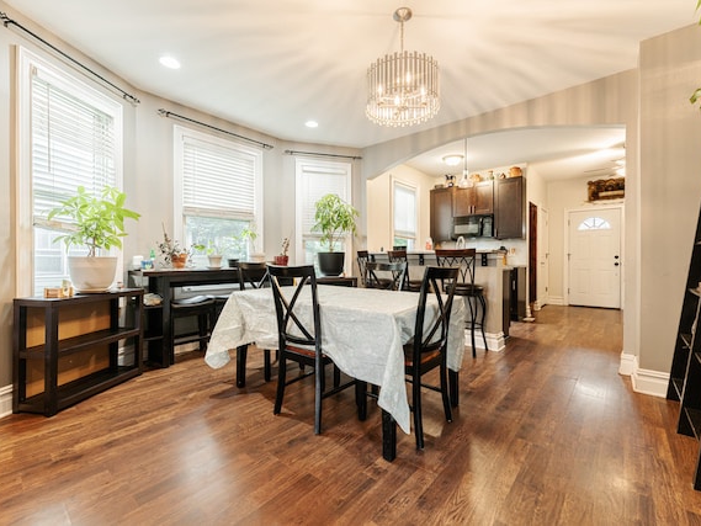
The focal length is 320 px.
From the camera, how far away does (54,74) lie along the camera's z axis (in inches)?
98.6

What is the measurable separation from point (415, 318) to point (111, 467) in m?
1.65

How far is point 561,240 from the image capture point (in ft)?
22.6

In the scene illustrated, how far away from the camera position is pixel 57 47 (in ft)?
8.26

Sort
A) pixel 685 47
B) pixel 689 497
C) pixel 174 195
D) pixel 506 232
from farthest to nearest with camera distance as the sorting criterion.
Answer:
pixel 506 232
pixel 174 195
pixel 685 47
pixel 689 497

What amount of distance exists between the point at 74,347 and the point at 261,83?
2716mm

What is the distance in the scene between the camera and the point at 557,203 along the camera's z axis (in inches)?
272

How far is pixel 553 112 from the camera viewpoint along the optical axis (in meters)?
3.20

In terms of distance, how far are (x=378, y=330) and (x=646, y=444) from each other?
1.58m

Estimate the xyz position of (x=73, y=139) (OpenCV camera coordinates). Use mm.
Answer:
(-2260, -1006, 2687)

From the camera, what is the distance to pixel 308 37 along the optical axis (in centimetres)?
249

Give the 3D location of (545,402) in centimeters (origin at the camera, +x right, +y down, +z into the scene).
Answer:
(136, 97, 223)

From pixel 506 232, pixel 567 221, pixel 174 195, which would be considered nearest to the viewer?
pixel 174 195

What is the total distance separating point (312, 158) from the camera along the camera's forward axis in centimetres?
480

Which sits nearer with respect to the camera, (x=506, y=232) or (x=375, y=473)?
(x=375, y=473)

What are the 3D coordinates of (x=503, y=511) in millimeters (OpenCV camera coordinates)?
(607, 987, 1267)

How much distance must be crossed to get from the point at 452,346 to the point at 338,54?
8.15 ft

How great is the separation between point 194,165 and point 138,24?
1.54 m

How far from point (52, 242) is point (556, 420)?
374cm

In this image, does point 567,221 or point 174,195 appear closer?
point 174,195

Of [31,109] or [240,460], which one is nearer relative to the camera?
[240,460]

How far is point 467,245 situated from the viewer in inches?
254

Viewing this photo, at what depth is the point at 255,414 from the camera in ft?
6.90
